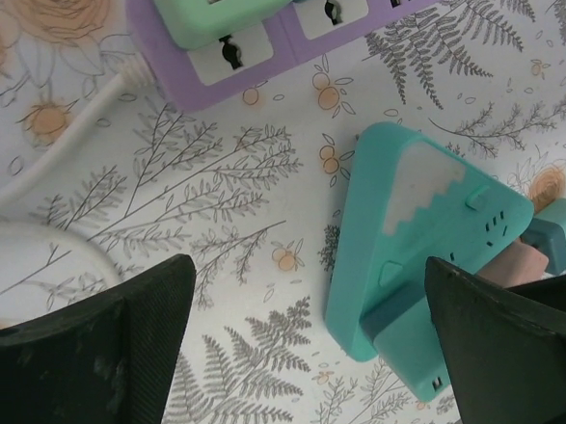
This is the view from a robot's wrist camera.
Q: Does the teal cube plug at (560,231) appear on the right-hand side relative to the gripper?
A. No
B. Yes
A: B.
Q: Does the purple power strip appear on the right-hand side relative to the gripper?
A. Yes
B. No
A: B.
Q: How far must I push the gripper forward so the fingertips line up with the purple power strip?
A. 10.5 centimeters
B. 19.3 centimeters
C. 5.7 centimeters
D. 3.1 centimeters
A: C.
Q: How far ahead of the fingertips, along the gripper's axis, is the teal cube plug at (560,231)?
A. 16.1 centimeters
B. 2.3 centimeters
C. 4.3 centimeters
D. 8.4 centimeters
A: D.
